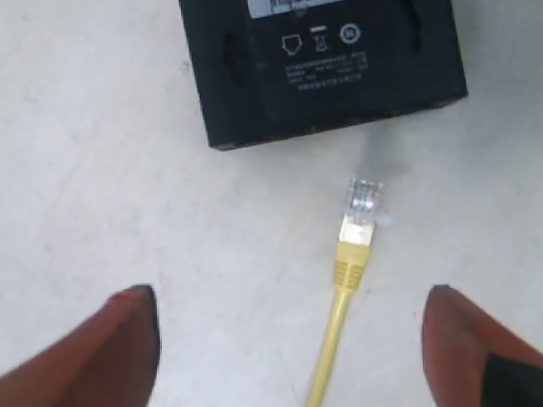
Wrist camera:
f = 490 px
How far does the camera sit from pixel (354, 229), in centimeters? approx. 17.7 centimeters
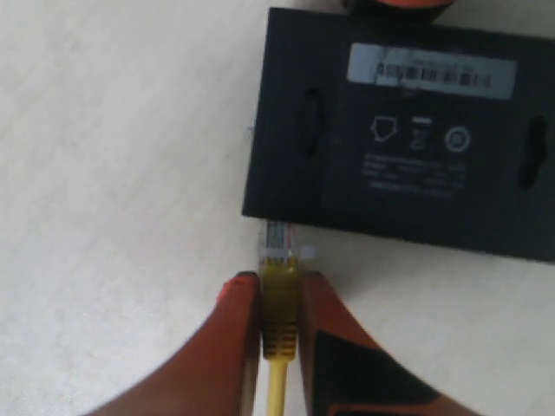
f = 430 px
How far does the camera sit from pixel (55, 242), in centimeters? approx. 13.5 centimeters
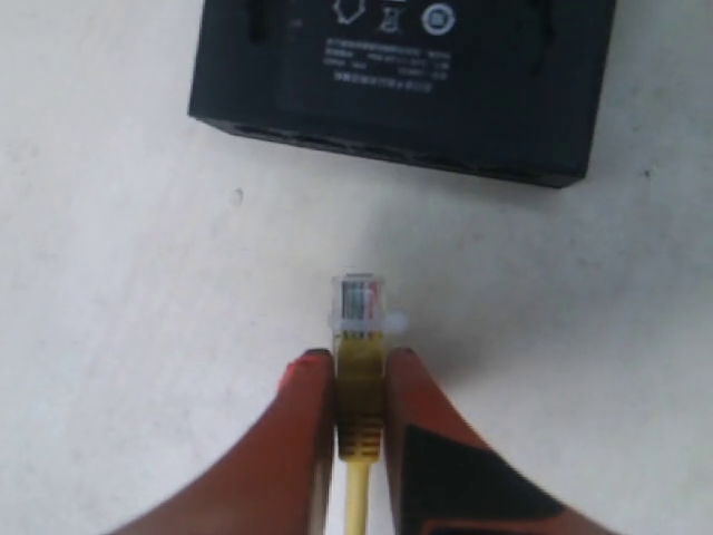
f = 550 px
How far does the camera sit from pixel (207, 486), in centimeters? approx. 6.9 centimeters
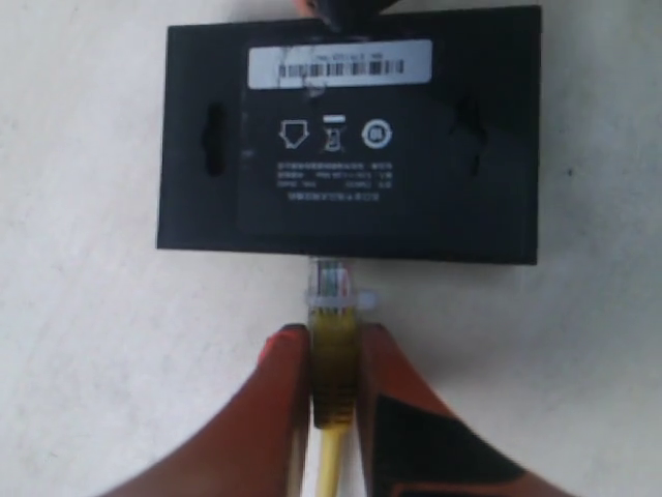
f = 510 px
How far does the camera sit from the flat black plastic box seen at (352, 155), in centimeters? approx. 10.7 centimeters
